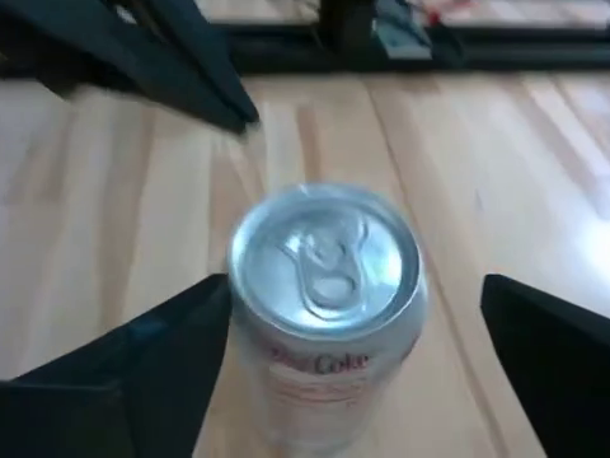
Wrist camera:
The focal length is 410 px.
Tell me how far into the scene the Diet Coke can near (242,300) sits, measured from the camera.
About 4.3 inches.
The point at (165,382) is how far from the camera?
About 2.8 inches.
how far away is the Diet Coke can near (242,300) from the point at (76,214)
About 8.5 inches.
